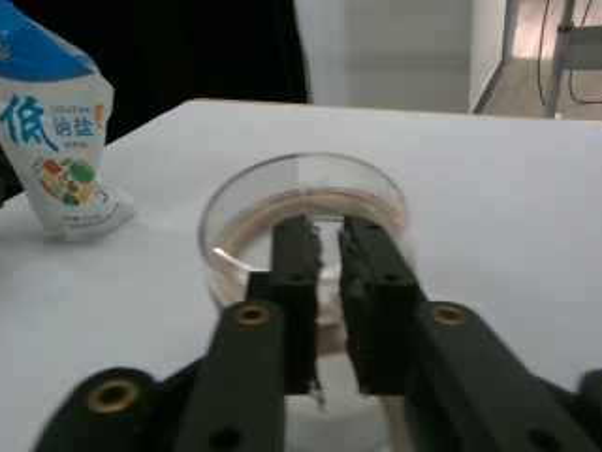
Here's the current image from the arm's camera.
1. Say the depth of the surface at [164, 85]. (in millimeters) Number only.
1409
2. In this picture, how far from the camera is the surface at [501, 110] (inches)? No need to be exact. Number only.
74
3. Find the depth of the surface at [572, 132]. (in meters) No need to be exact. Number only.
0.37
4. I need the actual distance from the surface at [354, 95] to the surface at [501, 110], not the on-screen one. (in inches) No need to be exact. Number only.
27
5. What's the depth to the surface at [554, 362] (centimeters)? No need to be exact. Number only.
20
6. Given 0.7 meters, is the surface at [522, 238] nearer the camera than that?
Yes
